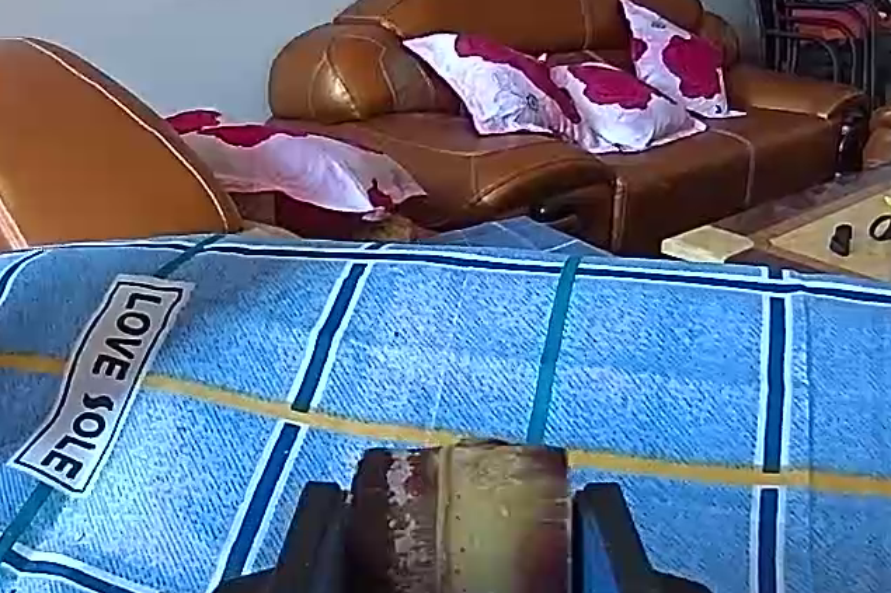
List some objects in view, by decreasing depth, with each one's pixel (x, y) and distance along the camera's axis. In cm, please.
- pink and white pillow: [619, 111], 240.9 cm
- pink and white pillow: [504, 90], 218.7 cm
- pink and white pillow: [324, 173], 137.9 cm

